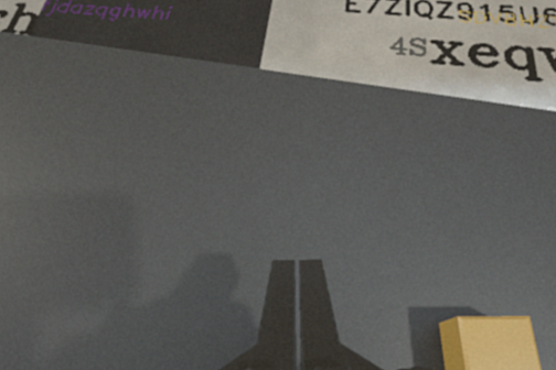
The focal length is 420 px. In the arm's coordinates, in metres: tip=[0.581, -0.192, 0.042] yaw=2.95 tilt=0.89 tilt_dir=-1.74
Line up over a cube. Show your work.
Cube: at (491, 357)
Where the gripper would land if lowered straight down: (301, 309)
Offset right in the image ≈ 0.060 m
Offset up in the image ≈ -0.019 m
Image right, in the arm's axes = (cos(yaw), sin(yaw)) = (cos(2.95), sin(2.95)) = (-0.982, 0.190)
Image up, in the arm's axes = (-sin(yaw), cos(yaw)) = (-0.190, -0.982)
Move = offset right · image right + offset up · image up = 0.060 · (-0.982, 0.190) + (-0.019) · (-0.190, -0.982) = (-0.055, 0.030) m
Goal = tip + move = (0.581, -0.192) + (-0.055, 0.030) = (0.526, -0.162) m
Distance to move = √((-0.055)² + 0.030²) = 0.063 m
Lined up before the move (within 0.02 m)? 0.063 ≥ 0.02, so no
